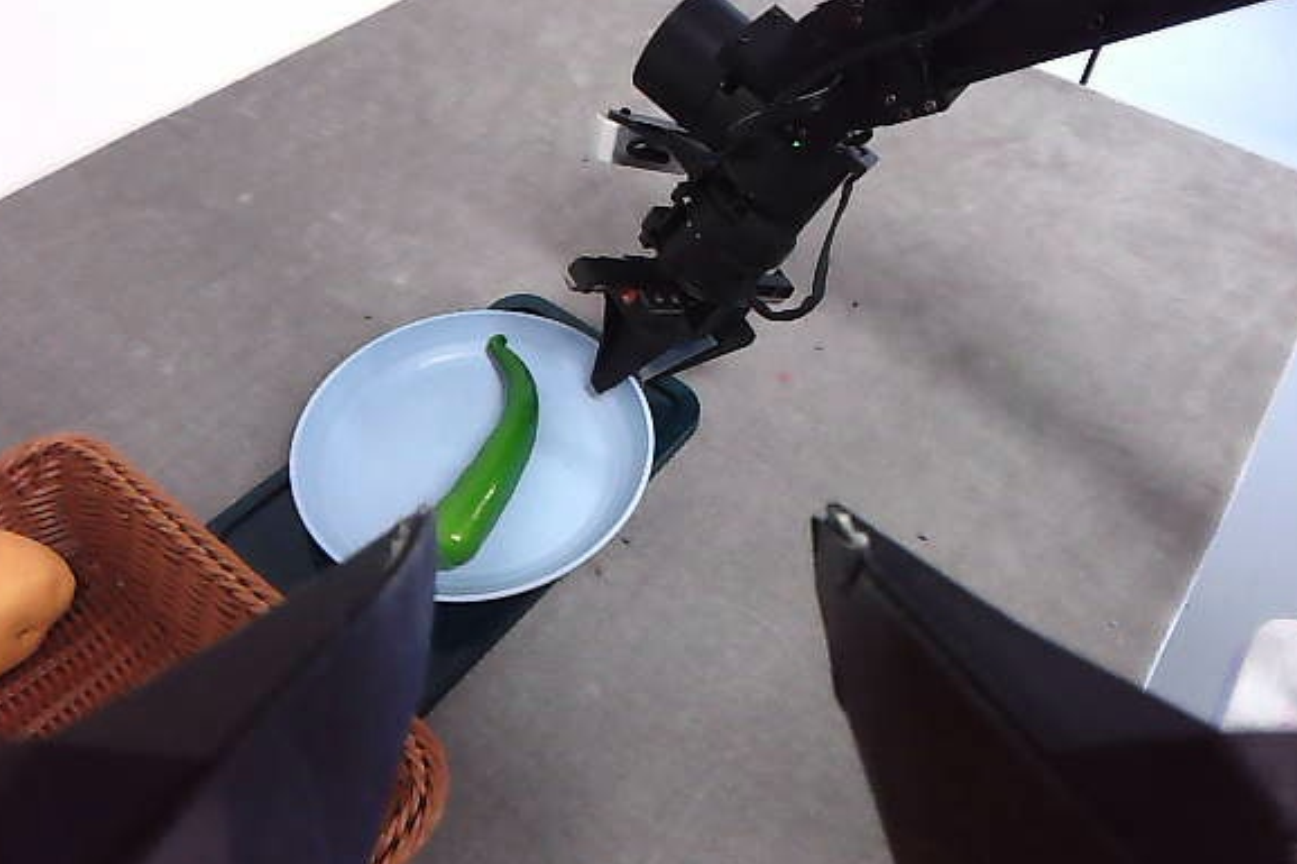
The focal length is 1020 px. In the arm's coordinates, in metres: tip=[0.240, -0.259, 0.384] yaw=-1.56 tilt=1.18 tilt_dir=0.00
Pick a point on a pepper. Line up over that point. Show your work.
Pepper: pixel (490, 449)
Going straight down, the gripper lands: below the image
Gap right in the image ~ -0.071 m
Gap up in the image ~ 0.297 m
Image right, in the arm's axes = (cos(yaw), sin(yaw)) = (cos(-1.56), sin(-1.56)) = (0.011, -1.000)
Image up, in the arm's axes = (-sin(yaw), cos(yaw)) = (1.000, 0.011)
Move = gap right * image right + gap up * image up = -0.071 * (0.011, -1.000) + 0.297 * (1.000, 0.011) = (0.296, 0.074) m
Target = tip + move = (0.240, -0.259) + (0.296, 0.074) = (0.536, -0.185) m
Distance to move = sqrt(0.296**2 + 0.074**2) = 0.305 m
Lined up before moving (within 0.02 m)? 0.305 >= 0.02, so no
